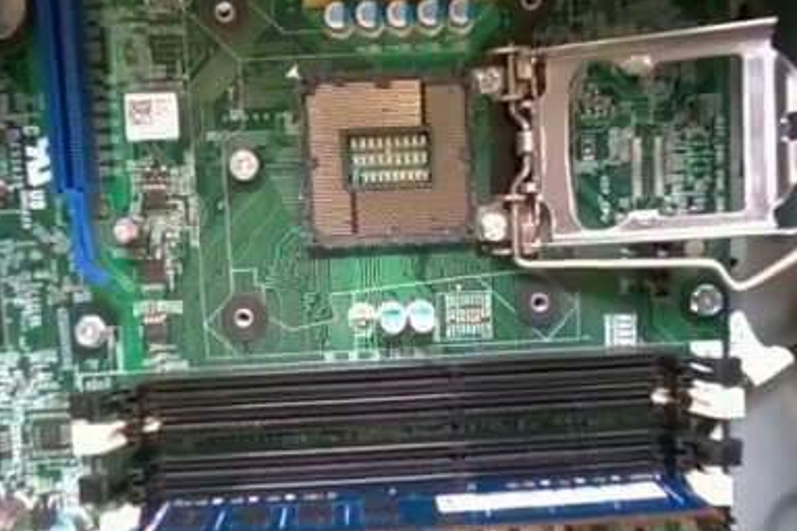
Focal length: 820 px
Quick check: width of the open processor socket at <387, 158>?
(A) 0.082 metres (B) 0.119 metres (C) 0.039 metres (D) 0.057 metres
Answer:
(C)
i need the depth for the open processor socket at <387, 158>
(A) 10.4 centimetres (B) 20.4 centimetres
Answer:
(B)
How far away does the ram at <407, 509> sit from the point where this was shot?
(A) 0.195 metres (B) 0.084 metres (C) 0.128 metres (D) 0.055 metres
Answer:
(A)
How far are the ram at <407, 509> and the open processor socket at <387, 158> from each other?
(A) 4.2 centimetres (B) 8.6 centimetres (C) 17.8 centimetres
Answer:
(B)
